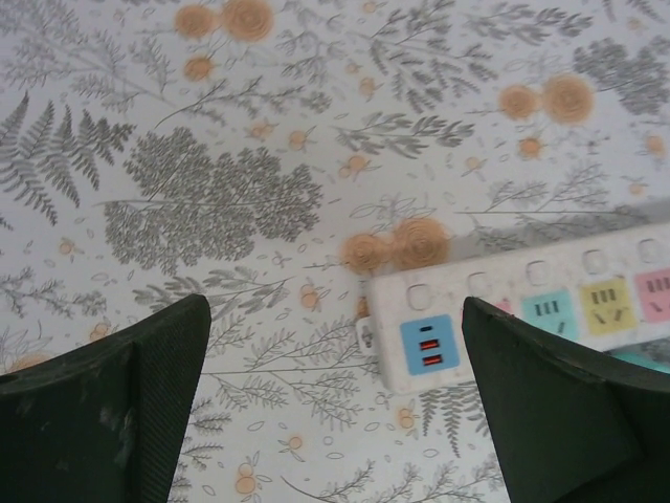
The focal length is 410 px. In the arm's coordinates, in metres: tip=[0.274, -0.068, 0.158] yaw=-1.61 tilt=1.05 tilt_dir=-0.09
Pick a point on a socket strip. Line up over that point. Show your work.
Socket strip: at (597, 290)
Going straight down, the gripper lands at: (318, 315)
Error right in the picture ≈ 0.189 m
Error up in the picture ≈ 0.016 m
Picture right, in the arm's axes = (cos(yaw), sin(yaw)) = (cos(-1.61), sin(-1.61)) = (-0.039, -0.999)
Picture up, in the arm's axes = (-sin(yaw), cos(yaw)) = (0.999, -0.039)
Move = error right · picture right + error up · picture up = 0.189 · (-0.039, -0.999) + 0.016 · (0.999, -0.039) = (0.009, -0.189) m
Target = tip + move = (0.274, -0.068) + (0.009, -0.189) = (0.283, -0.257) m
Length of the move = √(0.009² + (-0.189)²) = 0.189 m
Already lined up (within 0.02 m)? 0.189 ≥ 0.02, so no
